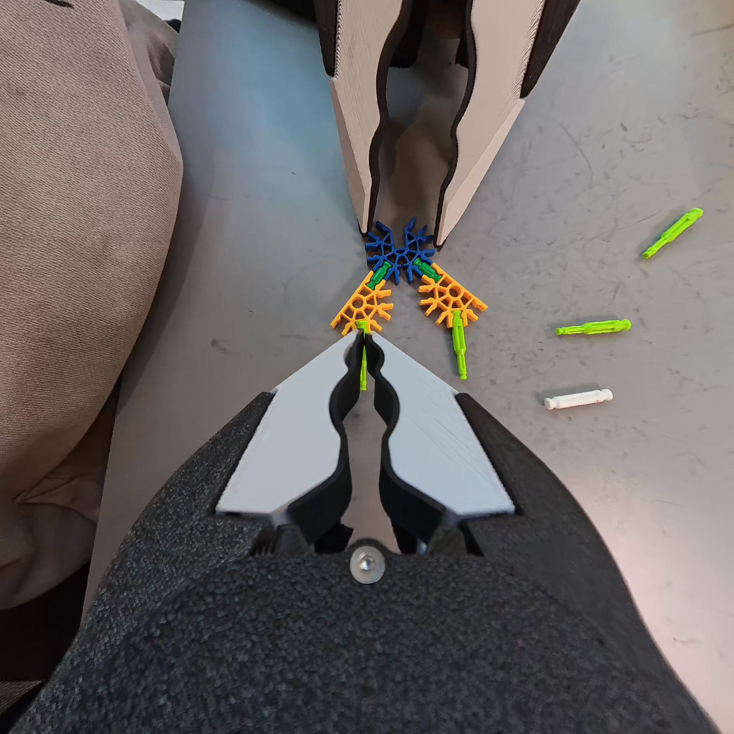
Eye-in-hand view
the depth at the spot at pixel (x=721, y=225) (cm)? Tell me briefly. Its depth is about 17.1 centimetres.
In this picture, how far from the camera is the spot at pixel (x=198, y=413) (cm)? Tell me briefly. The camera is 16.9 centimetres from the spot at pixel (x=198, y=413).
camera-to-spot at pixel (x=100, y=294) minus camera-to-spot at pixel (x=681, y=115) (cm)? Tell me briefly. Something like -3.9 centimetres.
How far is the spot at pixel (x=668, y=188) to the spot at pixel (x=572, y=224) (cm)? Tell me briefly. It comes to 5.8 centimetres.
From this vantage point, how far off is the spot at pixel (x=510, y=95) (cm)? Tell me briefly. Its depth is about 12.0 centimetres.
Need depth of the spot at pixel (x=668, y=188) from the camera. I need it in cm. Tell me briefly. Roughly 17.3 centimetres.
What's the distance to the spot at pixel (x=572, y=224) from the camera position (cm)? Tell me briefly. 17.2 centimetres or so.
